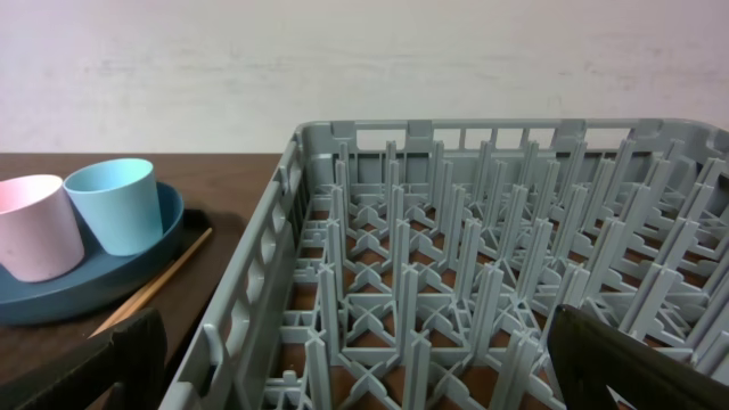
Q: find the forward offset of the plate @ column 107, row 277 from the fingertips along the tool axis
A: 16.8 cm
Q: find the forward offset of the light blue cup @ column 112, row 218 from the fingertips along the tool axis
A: 23.4 cm
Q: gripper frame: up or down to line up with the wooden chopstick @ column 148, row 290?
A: Down
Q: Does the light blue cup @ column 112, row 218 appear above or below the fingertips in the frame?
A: Above
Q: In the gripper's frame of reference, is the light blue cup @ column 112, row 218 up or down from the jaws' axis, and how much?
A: Down: 8.4 cm
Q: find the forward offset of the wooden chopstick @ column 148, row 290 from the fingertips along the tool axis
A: 19.5 cm
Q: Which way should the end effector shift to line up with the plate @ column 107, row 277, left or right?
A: Left
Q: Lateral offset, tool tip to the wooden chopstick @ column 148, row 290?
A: Left: 19.3 cm
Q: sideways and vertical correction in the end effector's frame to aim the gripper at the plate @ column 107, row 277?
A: Left: 20.3 cm / down: 10.4 cm
